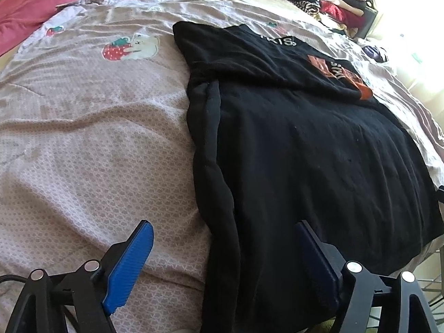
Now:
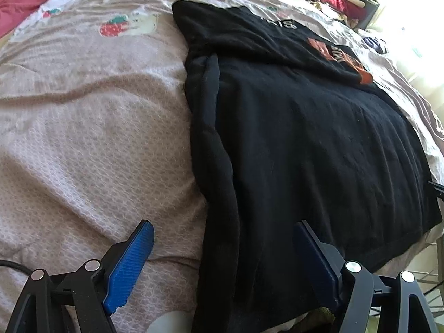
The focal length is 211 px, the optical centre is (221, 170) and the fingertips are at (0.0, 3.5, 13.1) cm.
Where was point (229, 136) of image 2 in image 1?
[230, 168]
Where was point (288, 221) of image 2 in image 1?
[287, 245]
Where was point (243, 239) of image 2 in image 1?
[244, 264]
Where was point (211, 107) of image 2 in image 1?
[212, 139]
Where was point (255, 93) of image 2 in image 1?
[255, 120]
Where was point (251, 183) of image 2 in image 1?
[251, 213]
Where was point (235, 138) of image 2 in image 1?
[236, 169]
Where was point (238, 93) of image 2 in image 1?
[238, 122]
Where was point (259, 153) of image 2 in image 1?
[259, 183]
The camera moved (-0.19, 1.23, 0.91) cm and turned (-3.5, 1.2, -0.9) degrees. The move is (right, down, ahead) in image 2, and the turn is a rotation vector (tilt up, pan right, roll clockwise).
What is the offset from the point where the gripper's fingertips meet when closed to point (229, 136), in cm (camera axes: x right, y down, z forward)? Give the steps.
Match in image 1: (230, 168)
Lens distortion: small
Corrected for the turn = (230, 168) rotated by (3.5, -1.2, 0.9) degrees = (226, 155)
Disparity in y = 155 - 136 = 19 px
Pixels from centre = 155 - 170 = -15 px
Depth = (focal length × move down - pixels from centre × move ahead) / disparity = (211 × 1.23 - (-15) × 0.91) / 19 = (259.53 - (-13.65)) / 19 = 273.18 / 19 = 14.4 cm
Right of the camera = (x - centre x) × depth / focal length = (229 - 221) × 14.4 / 211 = 0.5 cm
Down from the camera = (y - centre y) × depth / focal length = (136 - 170) × 14.4 / 211 = -2.3 cm
From the fingertips = (right, down, depth) - fingertips = (0.5, -2.3, 14.4) - (0.0, 3.5, 13.1) = (0.5, -5.8, 1.3) cm
Is that point where the fingertips would close? no
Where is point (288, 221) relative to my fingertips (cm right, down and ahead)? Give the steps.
Match in image 1: (287, 245)
Lens distortion: too large to triangulate
Estimated depth ≈ 13.9 cm
Right of the camera ≈ 4.6 cm
Down from the camera ≈ 3.5 cm
From the fingertips = (right, down, depth) - fingertips = (4.6, 3.5, 13.9) - (0.0, 3.5, 13.1) = (4.6, 0.0, 0.8) cm
Is that point where the fingertips would close? maybe
